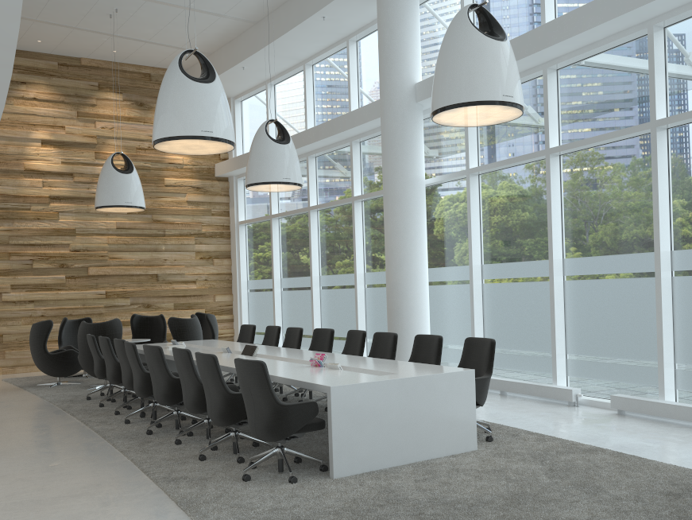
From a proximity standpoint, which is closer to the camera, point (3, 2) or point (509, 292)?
point (3, 2)

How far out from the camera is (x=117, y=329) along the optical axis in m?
11.6

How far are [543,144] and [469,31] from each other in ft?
10.6

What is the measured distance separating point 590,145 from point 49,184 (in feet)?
37.5

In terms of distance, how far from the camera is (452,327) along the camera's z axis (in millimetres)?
10887

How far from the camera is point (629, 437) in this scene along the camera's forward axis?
6.55m

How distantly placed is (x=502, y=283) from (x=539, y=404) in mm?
1989

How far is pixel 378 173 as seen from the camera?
12621 millimetres

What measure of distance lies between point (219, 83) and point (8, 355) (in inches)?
380

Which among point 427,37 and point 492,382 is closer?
point 492,382

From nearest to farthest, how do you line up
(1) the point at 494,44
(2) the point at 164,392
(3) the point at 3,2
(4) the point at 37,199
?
(3) the point at 3,2 → (1) the point at 494,44 → (2) the point at 164,392 → (4) the point at 37,199

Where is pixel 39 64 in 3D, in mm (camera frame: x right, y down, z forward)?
(-6433, -4101, 15227)

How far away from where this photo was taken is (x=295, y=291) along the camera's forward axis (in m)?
15.1

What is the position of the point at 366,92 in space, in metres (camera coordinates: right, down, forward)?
(0.38, -3.03, 12.93)

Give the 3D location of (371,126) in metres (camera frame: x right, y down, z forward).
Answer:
(0.44, -2.29, 12.21)

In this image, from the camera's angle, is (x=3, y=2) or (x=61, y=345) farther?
(x=61, y=345)

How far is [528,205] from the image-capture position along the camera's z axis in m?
9.47

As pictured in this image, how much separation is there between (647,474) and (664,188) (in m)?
3.51

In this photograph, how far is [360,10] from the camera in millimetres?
11992

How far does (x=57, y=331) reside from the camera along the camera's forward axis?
15097 mm

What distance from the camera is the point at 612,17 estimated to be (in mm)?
7579

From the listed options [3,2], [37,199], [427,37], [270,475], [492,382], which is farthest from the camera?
[37,199]

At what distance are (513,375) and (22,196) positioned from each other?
10807mm
